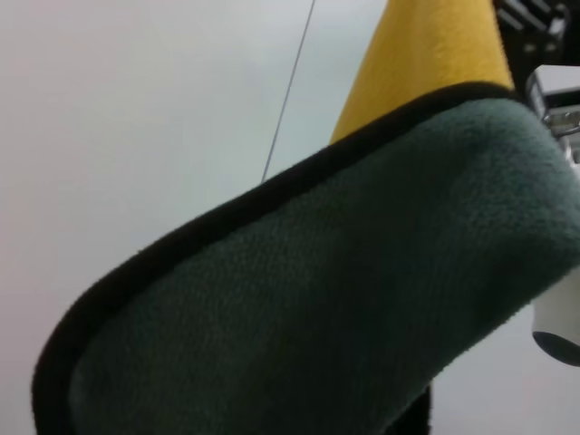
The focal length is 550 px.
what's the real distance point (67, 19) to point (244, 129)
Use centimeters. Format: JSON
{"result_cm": 20.9}
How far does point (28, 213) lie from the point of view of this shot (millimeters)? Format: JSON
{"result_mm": 339}
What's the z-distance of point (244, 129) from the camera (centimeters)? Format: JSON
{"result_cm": 54.1}
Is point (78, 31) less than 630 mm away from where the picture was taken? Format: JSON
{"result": true}
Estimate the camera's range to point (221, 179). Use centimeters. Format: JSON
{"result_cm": 50.9}
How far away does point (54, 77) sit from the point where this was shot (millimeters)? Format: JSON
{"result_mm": 355}
